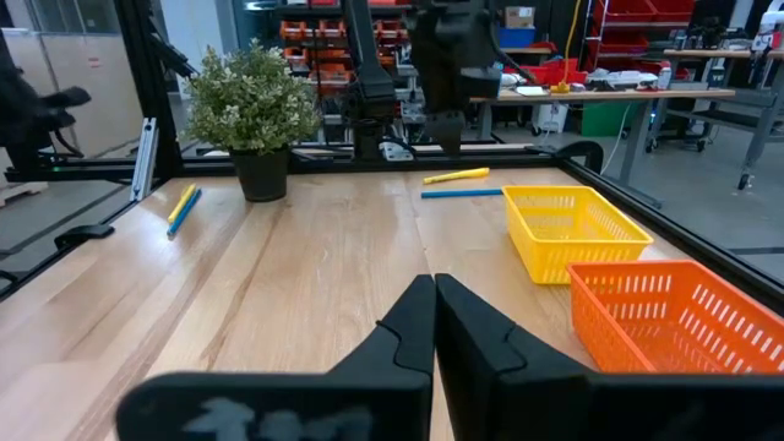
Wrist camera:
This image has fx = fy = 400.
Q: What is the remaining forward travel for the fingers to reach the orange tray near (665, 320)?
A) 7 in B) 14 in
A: A)
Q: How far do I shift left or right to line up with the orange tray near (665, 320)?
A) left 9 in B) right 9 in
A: B)
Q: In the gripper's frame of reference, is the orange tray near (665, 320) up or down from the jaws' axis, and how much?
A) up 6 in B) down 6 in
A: B)
